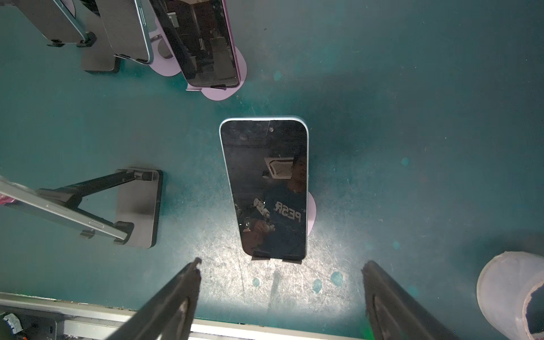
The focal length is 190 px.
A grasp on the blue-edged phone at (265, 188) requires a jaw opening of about 7cm.
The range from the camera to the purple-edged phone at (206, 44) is 21cm.
